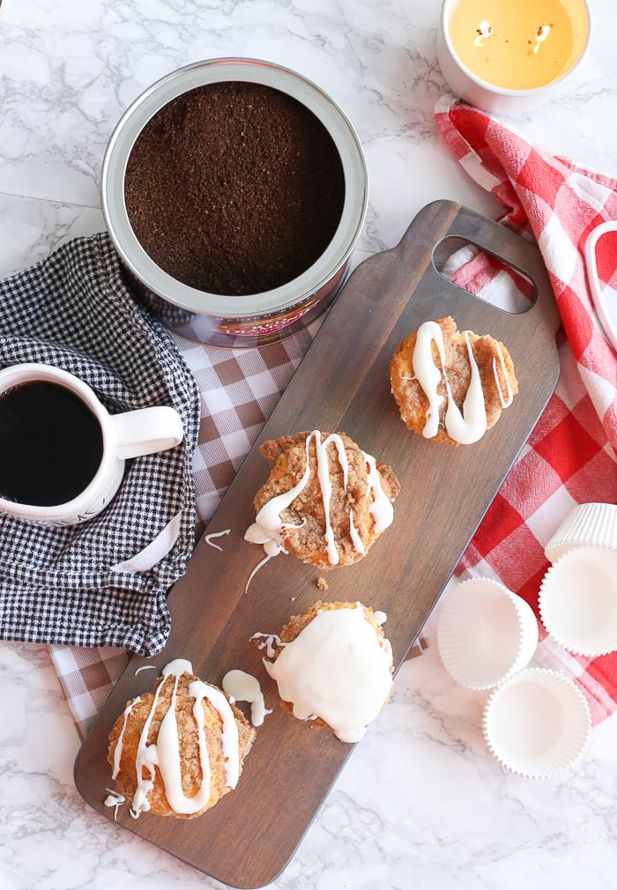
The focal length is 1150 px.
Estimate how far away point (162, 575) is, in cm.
66.7
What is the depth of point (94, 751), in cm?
67.4
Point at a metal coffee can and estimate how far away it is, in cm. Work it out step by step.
Pixel: (249, 307)
Endpoints: (225, 59), (246, 344)
Span in pixels = sqrt((246 - 225)**2 + (344 - 59)**2) = 286 px
Real span ~ 15.4 cm
Distance from the camera = focal length * real span / span in pixels = 1150 * 15.4 / 286 = 61.9 cm
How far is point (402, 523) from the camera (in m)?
0.69
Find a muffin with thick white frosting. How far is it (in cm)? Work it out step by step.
Pixel: (334, 666)
Endpoints: (316, 603), (353, 741)
Span in pixels = sqrt((353 - 316)**2 + (741 - 603)**2) = 143 px
Real span ~ 8.1 cm
Distance from the camera = focal length * real span / span in pixels = 1150 * 8.1 / 143 = 65.1 cm
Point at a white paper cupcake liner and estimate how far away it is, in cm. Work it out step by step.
Pixel: (486, 633)
Endpoints: (479, 689), (490, 579)
Span in pixels = sqrt((490 - 479)**2 + (689 - 579)**2) = 111 px
Real span ~ 6.6 cm
Distance from the camera = focal length * real span / span in pixels = 1150 * 6.6 / 111 = 68.4 cm
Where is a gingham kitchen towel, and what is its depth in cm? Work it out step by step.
Pixel: (214, 469)
Endpoints: (72, 711), (318, 320)
Span in pixels = sqrt((318 - 72)**2 + (711 - 320)**2) = 462 px
Real span ~ 28.2 cm
Distance from the camera = focal length * real span / span in pixels = 1150 * 28.2 / 462 = 70.2 cm
